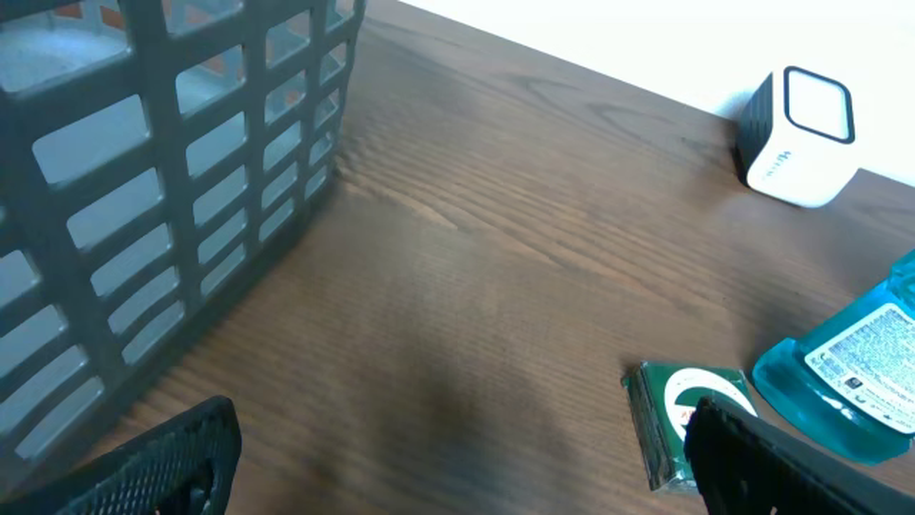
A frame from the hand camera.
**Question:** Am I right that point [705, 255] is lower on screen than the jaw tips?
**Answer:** no

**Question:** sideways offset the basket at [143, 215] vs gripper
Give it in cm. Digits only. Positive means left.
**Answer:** 9.0

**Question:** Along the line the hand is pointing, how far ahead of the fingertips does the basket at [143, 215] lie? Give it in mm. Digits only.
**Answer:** 52

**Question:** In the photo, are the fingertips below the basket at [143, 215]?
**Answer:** yes

